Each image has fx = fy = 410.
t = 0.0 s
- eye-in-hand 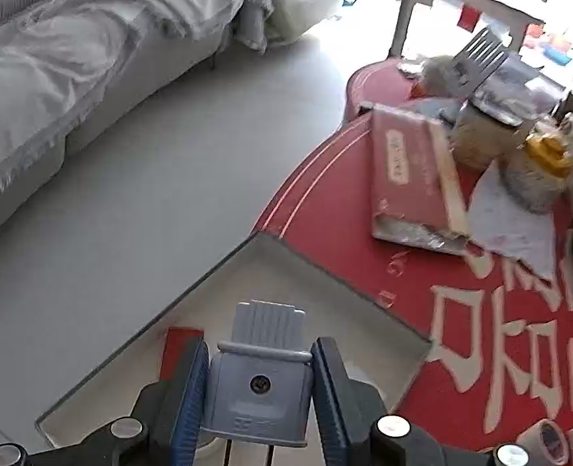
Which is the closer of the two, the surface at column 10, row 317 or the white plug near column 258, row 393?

It looks like the white plug near column 258, row 393 is nearer.

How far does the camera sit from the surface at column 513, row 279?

465 mm, roughly.

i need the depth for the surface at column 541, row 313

It's about 434 mm away.

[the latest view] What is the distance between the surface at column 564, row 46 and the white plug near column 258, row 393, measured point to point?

Approximately 4490 mm.

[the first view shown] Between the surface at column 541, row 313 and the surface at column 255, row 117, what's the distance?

Around 1228 mm, point to point.

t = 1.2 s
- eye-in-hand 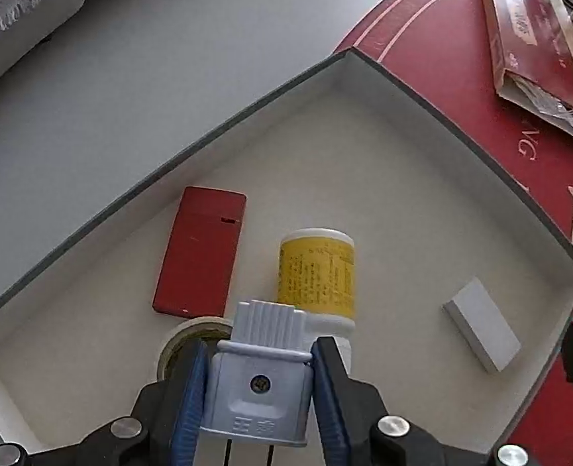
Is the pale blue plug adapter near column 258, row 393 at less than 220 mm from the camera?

Yep.

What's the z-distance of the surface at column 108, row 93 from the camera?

Maybe 806 mm.

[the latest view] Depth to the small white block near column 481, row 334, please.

Approximately 196 mm.

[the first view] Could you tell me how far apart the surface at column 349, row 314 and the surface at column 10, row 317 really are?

Roughly 820 mm in a straight line.

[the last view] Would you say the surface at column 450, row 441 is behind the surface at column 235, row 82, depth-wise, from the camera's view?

Nope.

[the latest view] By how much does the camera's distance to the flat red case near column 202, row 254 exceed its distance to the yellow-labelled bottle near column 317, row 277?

28 mm, approximately.

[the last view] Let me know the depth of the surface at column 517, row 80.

280 mm or so.

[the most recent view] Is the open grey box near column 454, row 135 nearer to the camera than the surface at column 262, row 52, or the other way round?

The open grey box near column 454, row 135.

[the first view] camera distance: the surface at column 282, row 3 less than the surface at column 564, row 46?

Yep.

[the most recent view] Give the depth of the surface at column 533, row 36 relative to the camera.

The surface at column 533, row 36 sits about 319 mm away.

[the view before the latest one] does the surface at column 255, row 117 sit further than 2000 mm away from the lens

Nope.

